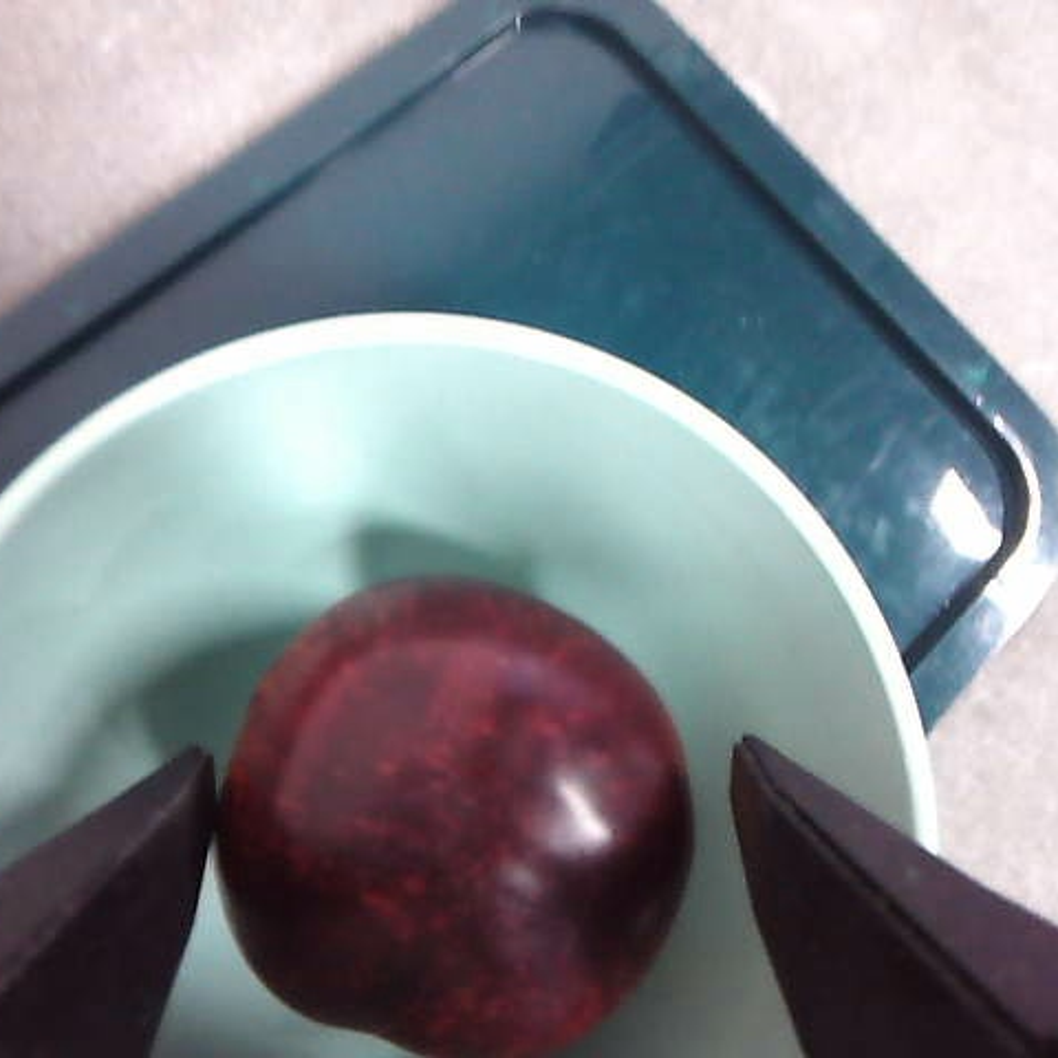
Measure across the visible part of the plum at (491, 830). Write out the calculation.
True size ≈ 5.3 cm
Opposite edges: (234, 750), (682, 890)
Size in the image = √((682 − 234)² + (890 − 750)²) = 469 px
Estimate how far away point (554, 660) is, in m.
0.11
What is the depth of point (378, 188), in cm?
19.4
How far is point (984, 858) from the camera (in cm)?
19.0
